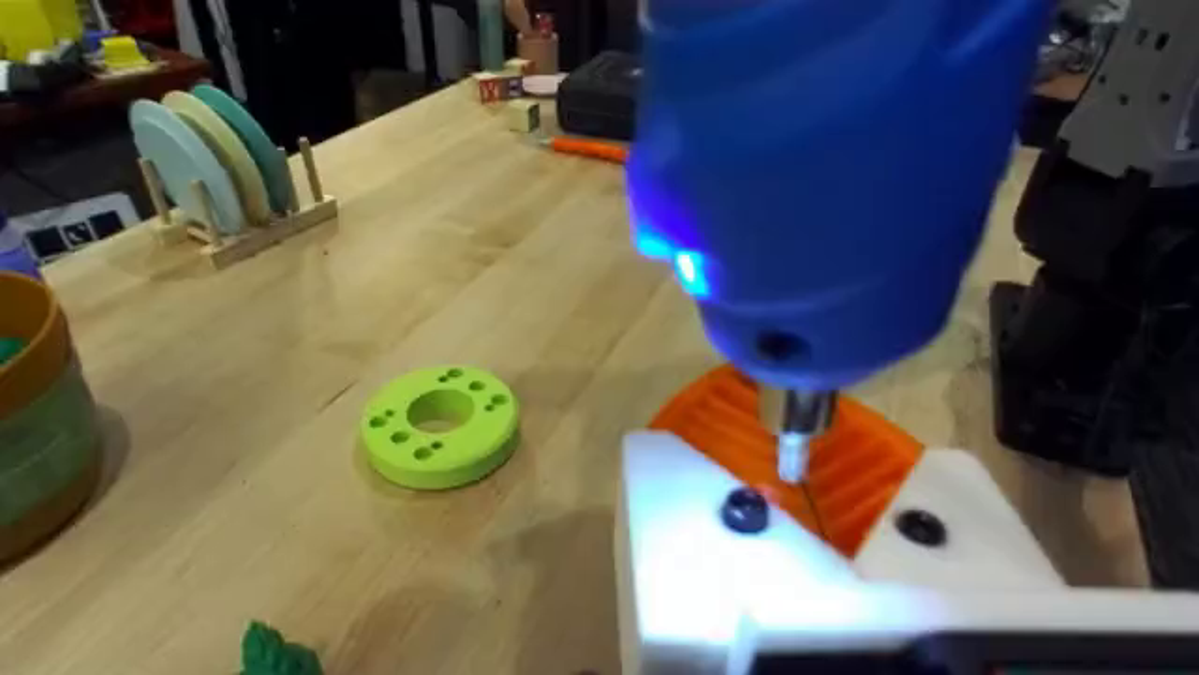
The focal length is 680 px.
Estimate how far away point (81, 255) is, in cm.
56.7
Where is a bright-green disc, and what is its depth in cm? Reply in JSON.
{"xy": [441, 422], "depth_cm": 40.8}
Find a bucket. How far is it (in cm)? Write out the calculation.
Position in the image: (29, 441)
Endpoints: (52, 293), (52, 537)
Apparent span = 537 - 293 = 244 px
True span ≈ 11.9 cm
Distance from the camera = focal length * true span / apparent span = 680 * 11.9 / 244 = 33.2 cm
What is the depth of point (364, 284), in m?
0.539
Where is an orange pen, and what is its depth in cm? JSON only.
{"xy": [591, 145], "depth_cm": 77.1}
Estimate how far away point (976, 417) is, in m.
0.431
